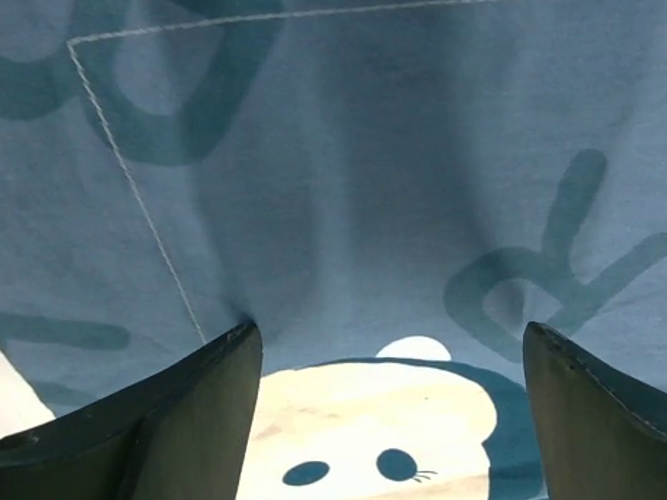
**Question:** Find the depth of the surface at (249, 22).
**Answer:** 3.9 inches

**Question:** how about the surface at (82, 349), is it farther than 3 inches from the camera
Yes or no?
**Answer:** Yes

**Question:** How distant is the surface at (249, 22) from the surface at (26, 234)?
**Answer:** 2.6 inches

